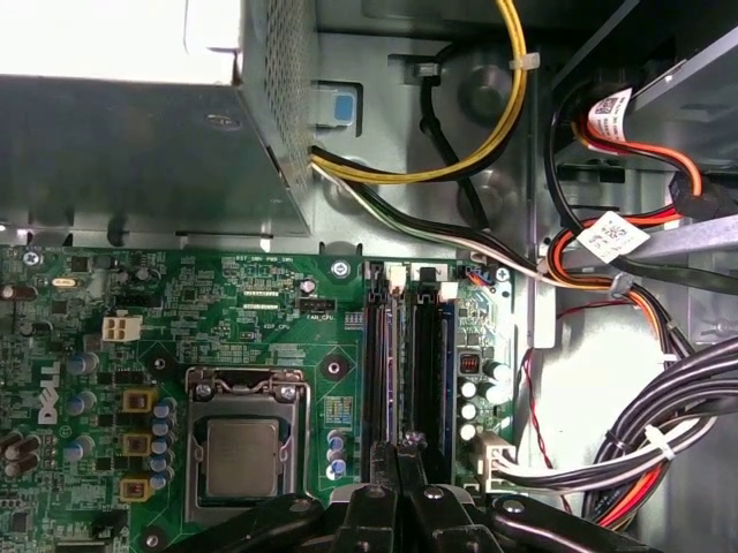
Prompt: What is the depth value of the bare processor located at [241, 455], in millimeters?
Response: Approximately 191 mm.

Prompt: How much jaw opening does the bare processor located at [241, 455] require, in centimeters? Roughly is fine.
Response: About 3 cm, judging by the image.

